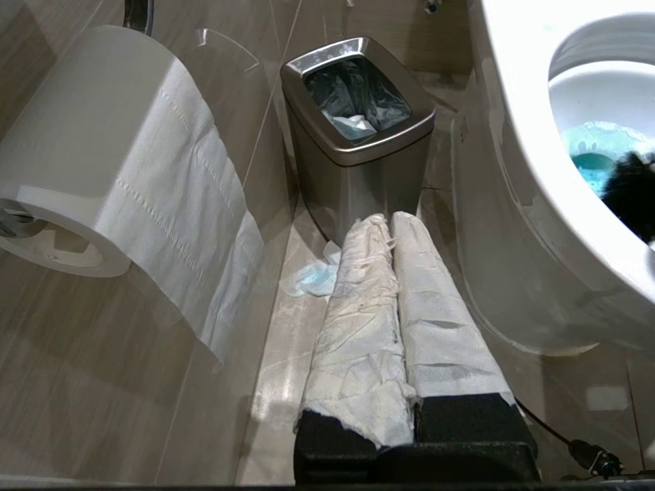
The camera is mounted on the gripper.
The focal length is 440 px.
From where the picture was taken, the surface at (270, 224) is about 0.760 m away.
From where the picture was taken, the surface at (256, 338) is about 0.729 m away.
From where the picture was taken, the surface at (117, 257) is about 0.195 m away.
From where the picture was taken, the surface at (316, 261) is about 0.863 m away.
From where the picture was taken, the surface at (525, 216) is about 0.441 m away.
